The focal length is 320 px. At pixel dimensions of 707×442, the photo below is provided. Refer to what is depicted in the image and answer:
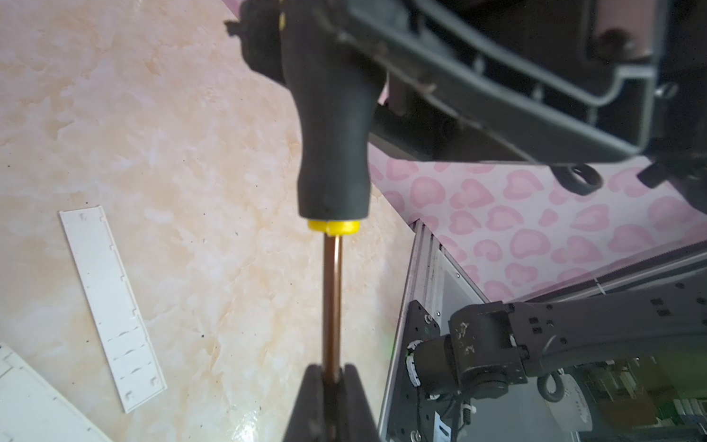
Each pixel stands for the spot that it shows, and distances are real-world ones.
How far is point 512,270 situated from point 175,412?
0.679 m

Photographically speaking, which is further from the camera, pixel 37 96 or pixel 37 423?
pixel 37 96

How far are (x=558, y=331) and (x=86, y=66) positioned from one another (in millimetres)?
558

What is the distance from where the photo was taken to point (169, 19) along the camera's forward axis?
413 mm

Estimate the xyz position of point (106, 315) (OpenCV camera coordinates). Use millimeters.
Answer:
(-187, 66, 230)

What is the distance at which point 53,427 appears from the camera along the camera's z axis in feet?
0.576

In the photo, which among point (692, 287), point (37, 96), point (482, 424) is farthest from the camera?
point (482, 424)

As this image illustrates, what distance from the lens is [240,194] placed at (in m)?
0.374

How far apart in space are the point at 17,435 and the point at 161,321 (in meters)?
0.101

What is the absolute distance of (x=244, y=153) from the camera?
409mm

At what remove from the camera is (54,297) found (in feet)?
0.699

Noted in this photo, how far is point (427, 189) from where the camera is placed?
0.676 metres

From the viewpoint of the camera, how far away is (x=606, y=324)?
0.343 meters

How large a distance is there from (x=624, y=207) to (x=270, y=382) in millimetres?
652

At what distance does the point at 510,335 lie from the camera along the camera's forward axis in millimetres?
390

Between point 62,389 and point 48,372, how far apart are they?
14 millimetres

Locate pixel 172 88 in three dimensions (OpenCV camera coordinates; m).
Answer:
(-0.223, -0.153, 0.366)

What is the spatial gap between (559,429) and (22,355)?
0.905 m

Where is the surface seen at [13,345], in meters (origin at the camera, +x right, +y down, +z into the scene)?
(-0.217, 0.074, 0.190)

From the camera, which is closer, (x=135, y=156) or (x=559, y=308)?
(x=135, y=156)

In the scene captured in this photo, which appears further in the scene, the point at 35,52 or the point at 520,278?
the point at 520,278

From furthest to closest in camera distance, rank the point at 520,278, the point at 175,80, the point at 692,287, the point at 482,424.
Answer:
the point at 520,278, the point at 482,424, the point at 175,80, the point at 692,287

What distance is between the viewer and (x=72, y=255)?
0.230 meters
